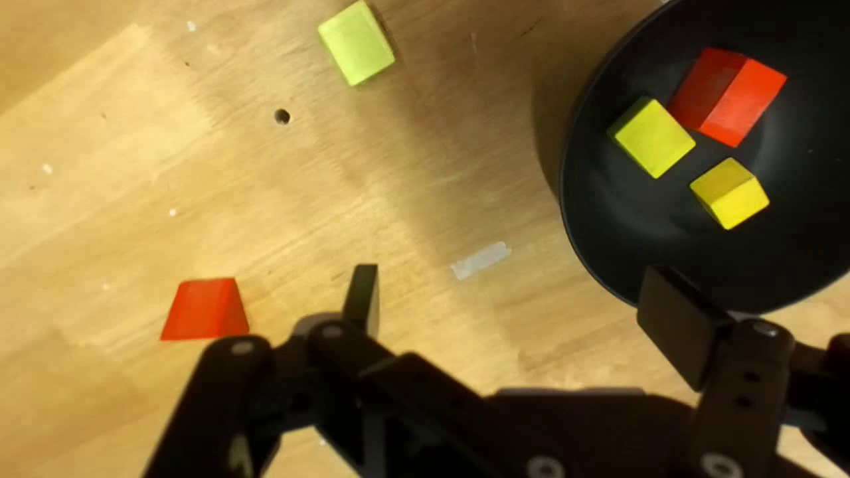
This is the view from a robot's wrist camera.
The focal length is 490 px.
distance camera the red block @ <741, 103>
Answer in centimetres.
roughly 24.9 cm
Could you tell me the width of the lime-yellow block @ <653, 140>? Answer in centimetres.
roughly 3.9 cm
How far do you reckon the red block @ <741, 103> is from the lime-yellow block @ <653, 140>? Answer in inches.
roughly 1.7 in
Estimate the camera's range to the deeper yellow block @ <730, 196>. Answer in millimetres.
roughly 280 mm
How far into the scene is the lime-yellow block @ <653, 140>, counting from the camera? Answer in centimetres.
roughly 26.8 cm
